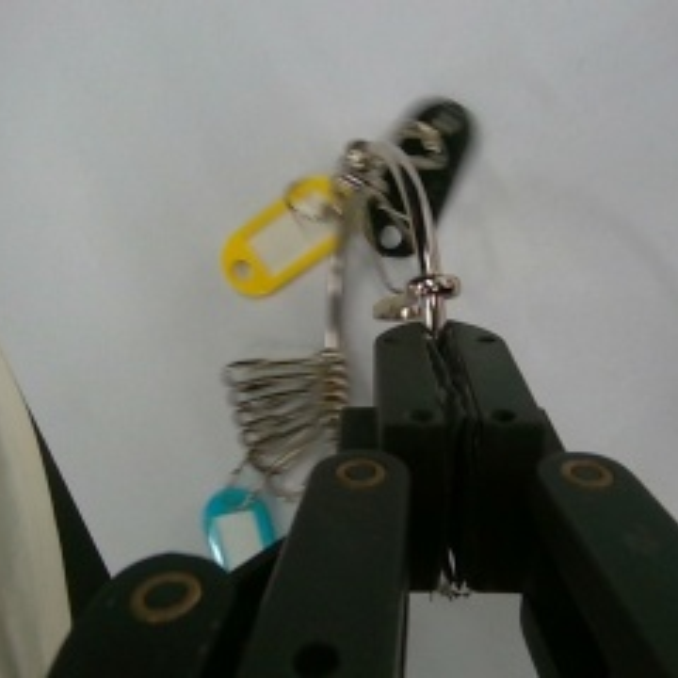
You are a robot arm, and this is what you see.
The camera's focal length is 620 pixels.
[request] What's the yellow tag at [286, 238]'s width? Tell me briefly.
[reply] Edge to edge, the yellow tag at [286, 238] spans 2.4 centimeters.
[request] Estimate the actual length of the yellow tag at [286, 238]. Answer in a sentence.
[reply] The object referred to as the yellow tag at [286, 238] is roughly 4.2 centimeters long.
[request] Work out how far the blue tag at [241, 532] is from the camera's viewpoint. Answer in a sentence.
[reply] In camera coordinates, the blue tag at [241, 532] has a depth of 18.5 centimeters.
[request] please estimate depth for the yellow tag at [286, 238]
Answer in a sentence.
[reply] The yellow tag at [286, 238] appears at a camera distance of 19.2 centimeters.
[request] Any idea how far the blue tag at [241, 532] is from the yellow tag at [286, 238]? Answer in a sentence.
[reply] The yellow tag at [286, 238] lies at a distance from the blue tag at [241, 532] of about 9.1 centimeters.
